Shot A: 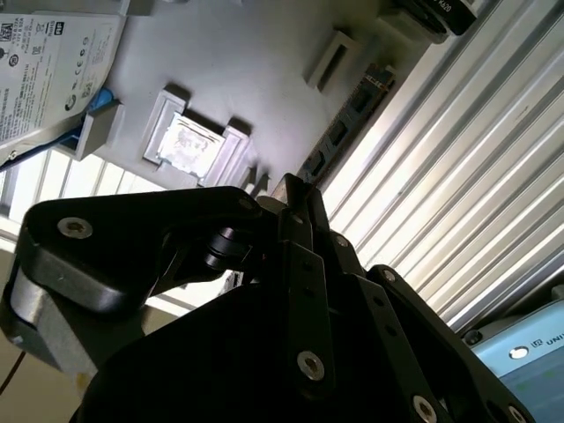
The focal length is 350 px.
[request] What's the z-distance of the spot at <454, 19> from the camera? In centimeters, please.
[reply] about 15.2cm
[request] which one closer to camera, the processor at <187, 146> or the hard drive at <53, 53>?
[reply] the hard drive
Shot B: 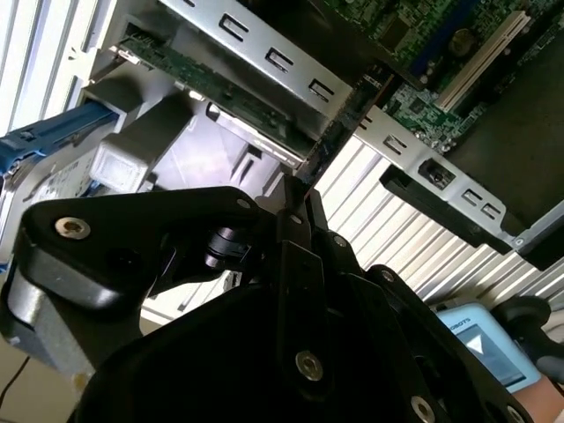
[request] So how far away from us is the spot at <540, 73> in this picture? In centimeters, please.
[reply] about 28.0cm
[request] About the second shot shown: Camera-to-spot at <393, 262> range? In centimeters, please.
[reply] about 41.3cm
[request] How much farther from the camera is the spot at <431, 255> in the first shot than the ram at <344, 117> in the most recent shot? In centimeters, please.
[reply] 16.5cm
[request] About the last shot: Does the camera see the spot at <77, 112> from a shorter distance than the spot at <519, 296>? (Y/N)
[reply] Y
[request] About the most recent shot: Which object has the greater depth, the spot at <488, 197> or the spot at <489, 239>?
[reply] the spot at <489, 239>
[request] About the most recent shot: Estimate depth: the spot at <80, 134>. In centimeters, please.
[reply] about 25.2cm
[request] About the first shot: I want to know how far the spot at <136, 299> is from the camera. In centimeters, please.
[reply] about 7.0cm
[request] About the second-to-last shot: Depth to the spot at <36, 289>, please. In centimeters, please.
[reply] about 7.0cm
